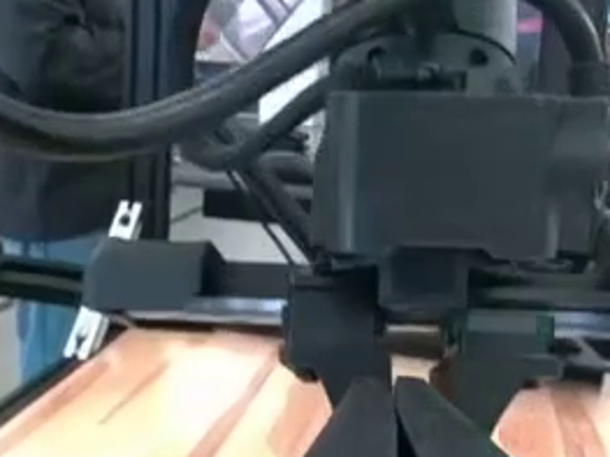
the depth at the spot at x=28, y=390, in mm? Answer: 547
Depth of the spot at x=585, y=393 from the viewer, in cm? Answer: 62.6
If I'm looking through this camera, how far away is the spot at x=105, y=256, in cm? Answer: 21.0
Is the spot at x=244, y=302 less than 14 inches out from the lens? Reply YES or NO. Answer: YES
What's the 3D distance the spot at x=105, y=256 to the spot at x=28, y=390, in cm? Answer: 38.5
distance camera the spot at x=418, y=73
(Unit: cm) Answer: 21.4
